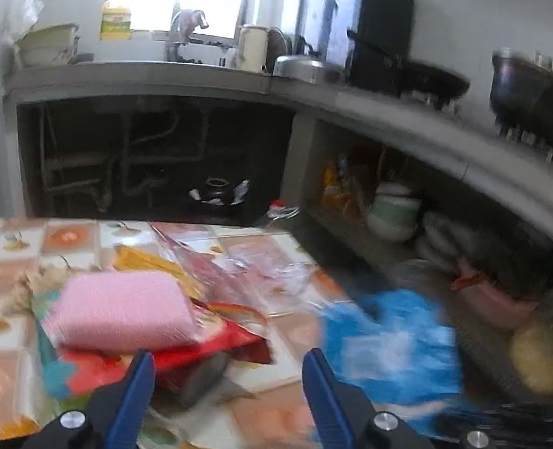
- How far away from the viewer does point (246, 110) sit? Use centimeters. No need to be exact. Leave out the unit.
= 151
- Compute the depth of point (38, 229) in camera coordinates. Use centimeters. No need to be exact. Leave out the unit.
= 48
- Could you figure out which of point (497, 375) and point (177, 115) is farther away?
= point (177, 115)
